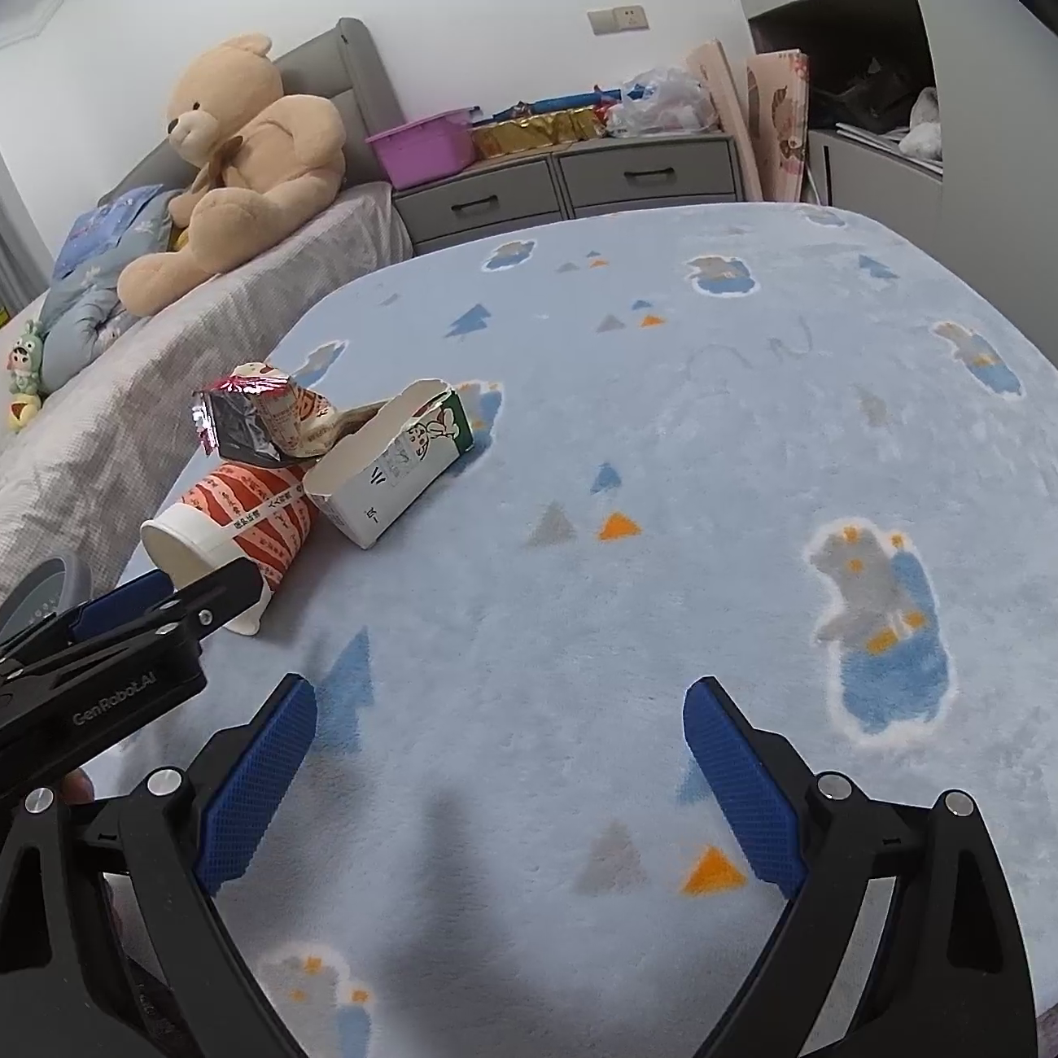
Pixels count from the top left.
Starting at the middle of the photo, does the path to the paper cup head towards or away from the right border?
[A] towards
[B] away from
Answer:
B
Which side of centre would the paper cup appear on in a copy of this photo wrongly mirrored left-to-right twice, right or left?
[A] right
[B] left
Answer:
B
